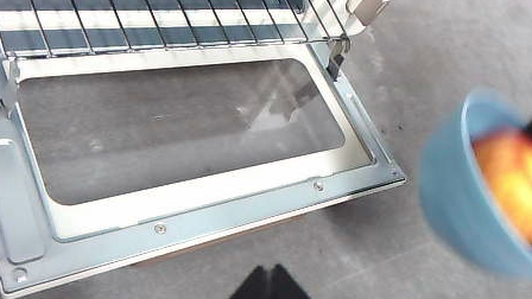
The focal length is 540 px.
Is the apple at (x=520, y=173) further left than the gripper is? (Y/N)

N

How far away does the apple at (x=520, y=173) sit from the point where this was shot?

That's 33.6 cm.

What's the distance between the gripper's fingertips and the bowl at (x=463, y=214)?

22.1 cm, roughly.

